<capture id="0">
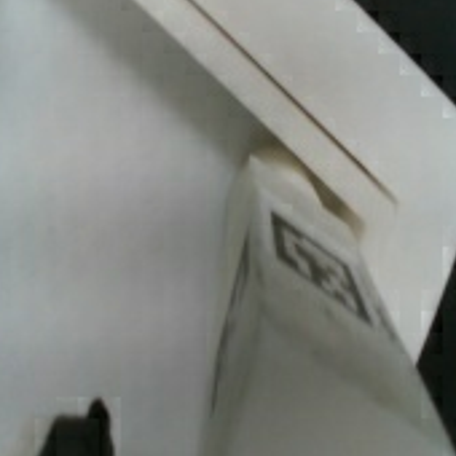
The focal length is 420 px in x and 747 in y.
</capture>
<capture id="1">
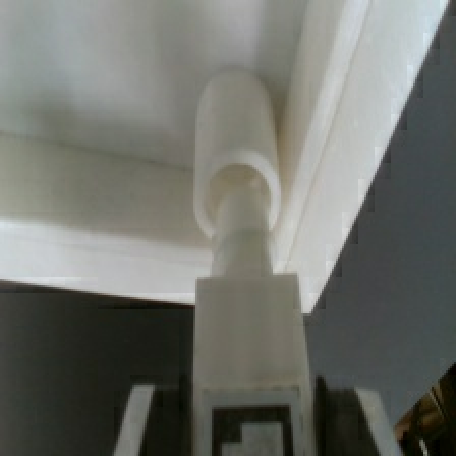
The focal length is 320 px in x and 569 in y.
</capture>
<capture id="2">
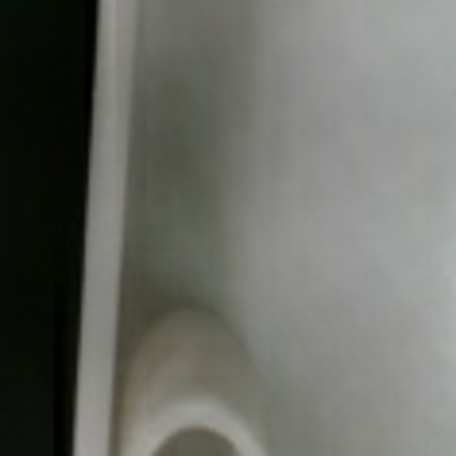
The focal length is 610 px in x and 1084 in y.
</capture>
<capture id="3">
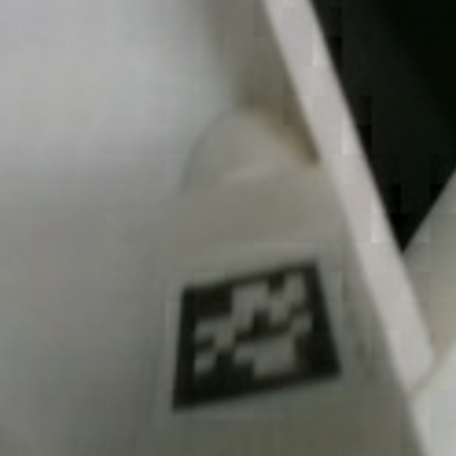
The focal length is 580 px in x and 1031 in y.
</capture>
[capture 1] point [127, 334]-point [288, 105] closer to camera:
Point [288, 105].
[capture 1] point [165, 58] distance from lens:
12.1 cm.
